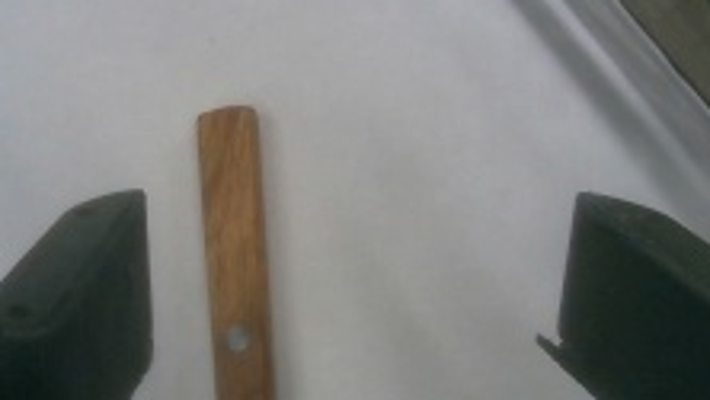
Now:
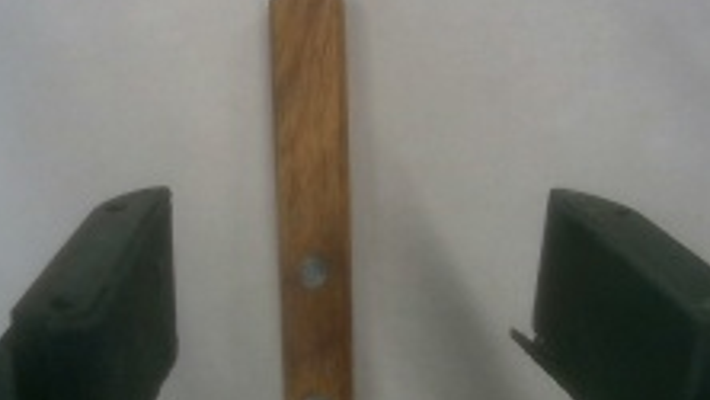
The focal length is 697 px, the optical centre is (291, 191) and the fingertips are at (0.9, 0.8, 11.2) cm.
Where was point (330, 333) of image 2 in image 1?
[253, 387]
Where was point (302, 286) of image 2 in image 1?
[230, 350]
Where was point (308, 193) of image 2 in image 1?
[232, 273]
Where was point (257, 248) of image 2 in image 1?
[194, 323]
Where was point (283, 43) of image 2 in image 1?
[208, 152]
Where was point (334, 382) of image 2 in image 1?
out of view
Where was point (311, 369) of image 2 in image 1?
out of view
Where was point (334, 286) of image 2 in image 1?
[255, 347]
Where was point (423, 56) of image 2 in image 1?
[324, 154]
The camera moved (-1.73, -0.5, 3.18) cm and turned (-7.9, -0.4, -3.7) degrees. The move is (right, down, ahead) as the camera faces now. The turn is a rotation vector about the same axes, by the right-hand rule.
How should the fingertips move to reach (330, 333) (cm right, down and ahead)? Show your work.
Same point in image 1: (253, 387)
Lens distortion: small
Corrected for the turn = (253, 387) rotated by (7.9, 0.4, 3.7) degrees = (250, 284)
Parallax in x = 250 − 330 = -80 px
Pixels from centre = 250 − 291 = -41 px
Depth = (focal length × move right − pixels from centre × move ahead) ÷ parallax = (697 × (-1.73) − (-41) × 3.18) ÷ (-80) = (-1205.81 − (-130.38)) ÷ (-80) = -1075.43 ÷ (-80) = 13.4 cm
Right of the camera = (x − centre x) × depth ÷ focal length = (330 − 291) × 13.4 ÷ 697 = 0.7 cm
Down from the camera = (y − centre y) × depth ÷ focal length = (333 − 191) × 13.4 ÷ 697 = 2.7 cm
Offset = (right, down, depth) − fingertips = (0.7, 2.7, 13.4) − (0.9, 0.8, 11.2) = (-0.2, 1.9, 2.2) cm
Is that point where the fingertips would close? no
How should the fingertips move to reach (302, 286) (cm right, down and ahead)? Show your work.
Same point in image 1: (230, 350)
Lens distortion: small
Corrected for the turn = (230, 350) rotated by (7.9, 0.4, 3.7) degrees = (229, 247)
Parallax in x = 229 − 302 = -73 px
Pixels from centre = 229 − 291 = -62 px
Depth = (focal length × move right − pixels from centre × move ahead) ÷ parallax = (697 × (-1.73) − (-62) × 3.18) ÷ (-73) = (-1205.81 − (-197.16)) ÷ (-73) = -1008.65 ÷ (-73) = 13.8 cm
Right of the camera = (x − centre x) × depth ÷ focal length = (302 − 291) × 13.8 ÷ 697 = 0.2 cm
Down from the camera = (y − centre y) × depth ÷ focal length = (286 − 191) × 13.8 ÷ 697 = 1.9 cm
Offset = (right, down, depth) − fingertips = (0.2, 1.9, 13.8) − (0.9, 0.8, 11.2) = (-0.7, 1.1, 2.6) cm
Is that point where the fingertips would close? no
